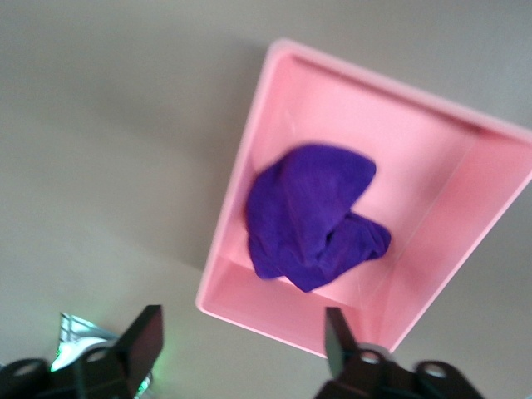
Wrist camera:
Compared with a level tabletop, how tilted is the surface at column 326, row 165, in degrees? 25
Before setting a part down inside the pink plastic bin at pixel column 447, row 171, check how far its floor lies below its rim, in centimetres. 9.9
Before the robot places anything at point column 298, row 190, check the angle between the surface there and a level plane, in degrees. 22
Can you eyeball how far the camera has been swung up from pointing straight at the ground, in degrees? 28
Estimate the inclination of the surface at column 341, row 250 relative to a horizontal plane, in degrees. 36
